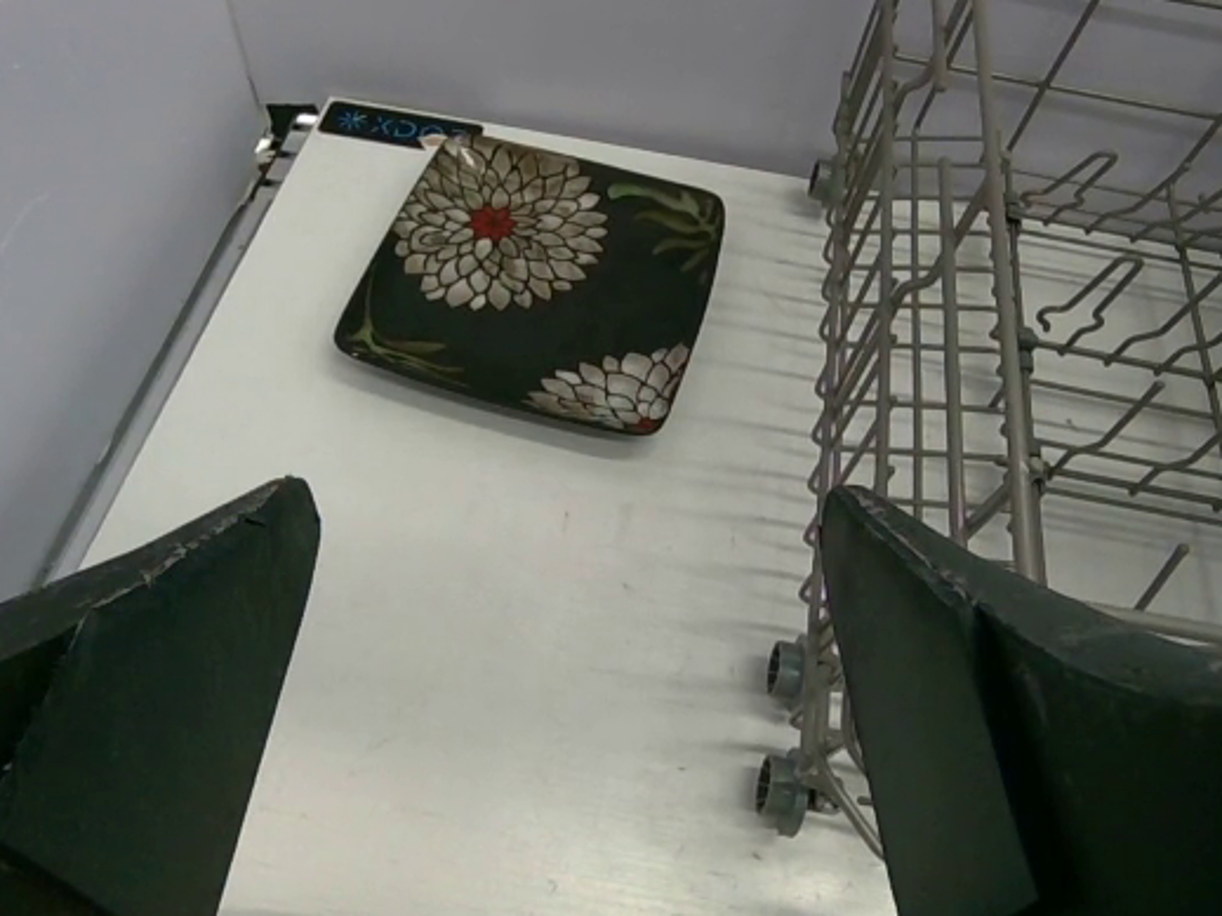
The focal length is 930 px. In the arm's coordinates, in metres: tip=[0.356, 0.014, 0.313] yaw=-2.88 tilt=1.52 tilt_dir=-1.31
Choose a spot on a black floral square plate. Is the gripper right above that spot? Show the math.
Black floral square plate: pixel (538, 283)
Going straight down, the gripper lands at: (519, 858)
Error right in the image ≈ -0.007 m, after correcting for the viewing angle (in raw pixels, the point is right of the landing spot)
Error up in the image ≈ 0.310 m
Image right, in the arm's axes = (cos(yaw), sin(yaw)) = (cos(-2.88), sin(-2.88)) = (-0.966, -0.259)
Image up, in the arm's axes = (-sin(yaw), cos(yaw)) = (0.259, -0.966)
Move = error right × image right + error up × image up = -0.007 × (-0.966, -0.259) + 0.310 × (0.259, -0.966) = (0.087, -0.298) m
New position = tip + move = (0.356, 0.014) + (0.087, -0.298) = (0.443, -0.284) m
Length of the move = √(0.087² + (-0.298)²) = 0.310 m
Lined up (within 0.02 m)? 0.310 ≥ 0.02, so no
